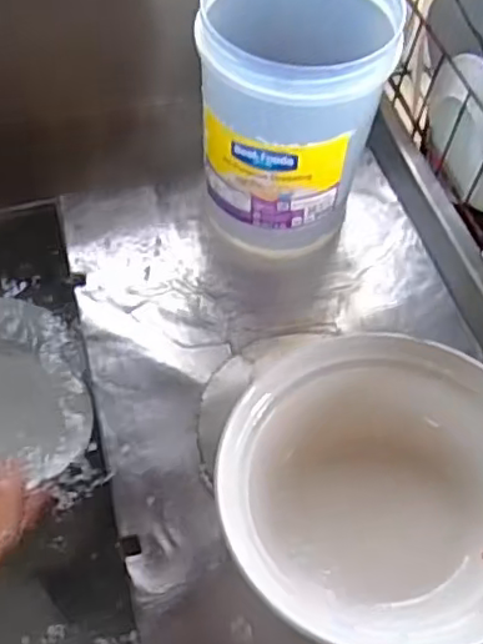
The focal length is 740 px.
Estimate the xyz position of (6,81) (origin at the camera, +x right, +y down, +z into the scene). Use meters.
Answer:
(-0.264, -0.270, 0.811)

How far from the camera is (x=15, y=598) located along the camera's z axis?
0.586m

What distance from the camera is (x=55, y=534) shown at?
0.538 metres

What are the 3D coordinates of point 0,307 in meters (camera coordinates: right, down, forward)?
(-0.220, -0.013, 0.661)

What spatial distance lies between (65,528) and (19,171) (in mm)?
471

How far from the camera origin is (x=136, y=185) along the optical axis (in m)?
0.744

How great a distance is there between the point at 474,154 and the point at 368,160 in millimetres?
130

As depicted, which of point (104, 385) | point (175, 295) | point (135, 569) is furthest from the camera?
point (175, 295)

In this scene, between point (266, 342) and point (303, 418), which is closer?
point (303, 418)

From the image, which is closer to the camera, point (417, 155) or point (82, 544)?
point (82, 544)

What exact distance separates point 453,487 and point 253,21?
41.4cm

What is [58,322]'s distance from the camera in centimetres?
65.3

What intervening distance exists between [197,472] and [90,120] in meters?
0.448

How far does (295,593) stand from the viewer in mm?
484

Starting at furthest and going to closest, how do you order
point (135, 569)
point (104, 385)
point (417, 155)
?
point (417, 155) → point (104, 385) → point (135, 569)

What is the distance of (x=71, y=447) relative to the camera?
0.582 metres

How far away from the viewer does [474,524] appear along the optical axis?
1.758 ft

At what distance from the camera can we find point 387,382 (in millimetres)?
564

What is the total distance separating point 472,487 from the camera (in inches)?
21.18

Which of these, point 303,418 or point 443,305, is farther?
point 443,305

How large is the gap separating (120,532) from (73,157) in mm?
423

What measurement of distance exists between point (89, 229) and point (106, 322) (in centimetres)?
10.9

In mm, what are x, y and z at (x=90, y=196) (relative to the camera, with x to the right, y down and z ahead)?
(-152, -126, 729)
